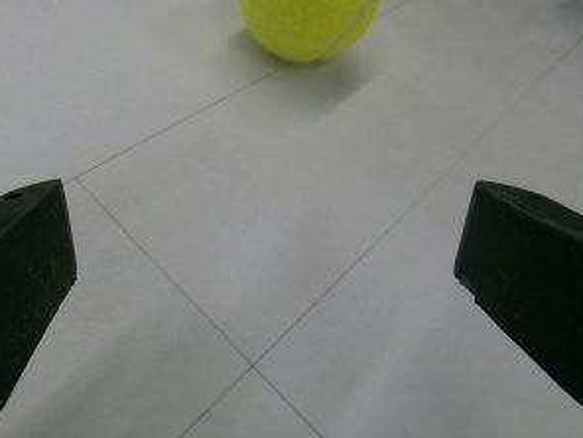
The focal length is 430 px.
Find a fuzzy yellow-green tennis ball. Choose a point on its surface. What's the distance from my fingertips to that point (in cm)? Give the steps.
Where the fingertips would meet: at (257, 218), depth ~ 10.8 cm
Fuzzy yellow-green tennis ball: at (306, 30), depth ~ 18.0 cm
Forward = object depth - fingertip depth = 18.0 - 10.8 = 7.2 cm
Right of the fingertips ~ 2.4 cm
Down from the fingertips ~ -8.2 cm
Distance = sqrt(forward**2 + right**2 + down**2) = sqrt(7.2**2 + 2.4**2 + (-8.2)**2) = 11.2 cm
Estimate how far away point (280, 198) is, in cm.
16.4
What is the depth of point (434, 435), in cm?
12.2
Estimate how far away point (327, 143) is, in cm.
18.5
